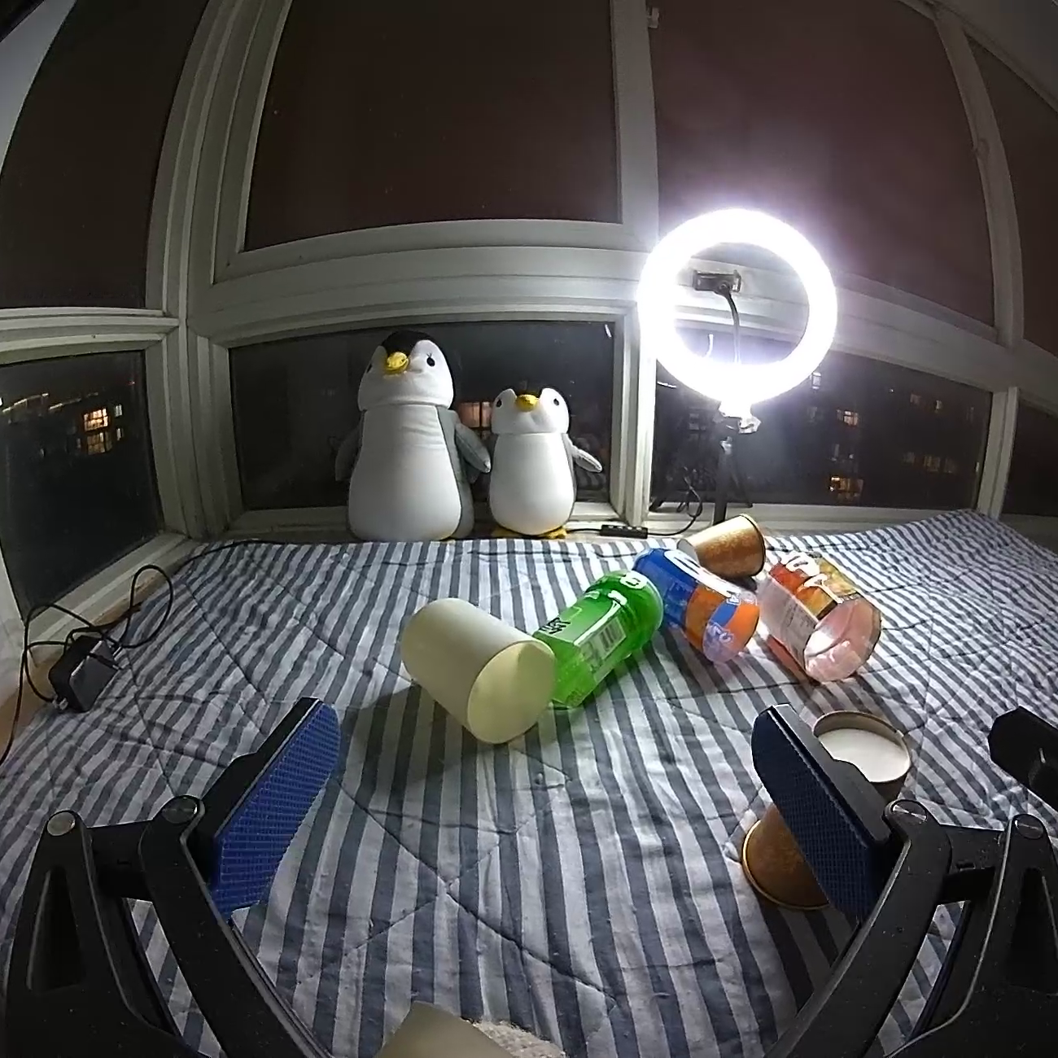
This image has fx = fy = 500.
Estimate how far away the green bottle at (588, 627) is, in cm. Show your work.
True size ~ 5.4 cm
Edge pixels: (570, 607), (620, 661)
Size in pixels = sqrt((620 - 570)**2 + (661 - 607)**2) = 74 px
Depth = focal length * true size / size in pixels = 500 * 5.4 / 74 = 36.5 cm
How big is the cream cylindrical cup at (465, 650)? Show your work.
True size ~ 11.0 cm
Edge pixels: (420, 609), (538, 716)
Size in pixels = sqrt((538 - 420)**2 + (716 - 609)**2) = 159 px
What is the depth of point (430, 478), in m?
0.626
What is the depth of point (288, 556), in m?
0.582
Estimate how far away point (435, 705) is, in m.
0.345
